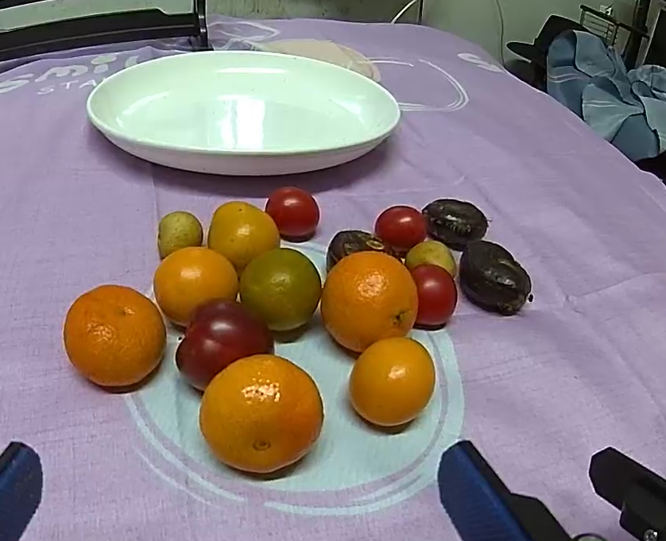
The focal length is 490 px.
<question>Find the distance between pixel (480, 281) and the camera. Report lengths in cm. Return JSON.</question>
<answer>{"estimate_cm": 25.6}</answer>
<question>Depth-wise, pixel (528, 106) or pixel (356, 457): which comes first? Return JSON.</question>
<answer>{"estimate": "pixel (356, 457)"}</answer>
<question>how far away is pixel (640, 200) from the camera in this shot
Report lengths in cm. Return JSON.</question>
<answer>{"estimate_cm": 41.5}</answer>
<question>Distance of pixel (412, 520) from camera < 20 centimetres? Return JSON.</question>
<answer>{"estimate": true}</answer>
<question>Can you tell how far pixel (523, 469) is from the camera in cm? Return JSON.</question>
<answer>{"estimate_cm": 18.9}</answer>
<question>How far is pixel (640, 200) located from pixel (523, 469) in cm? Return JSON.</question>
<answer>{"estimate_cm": 35.6}</answer>
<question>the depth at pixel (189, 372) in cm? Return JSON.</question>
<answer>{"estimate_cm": 18.1}</answer>
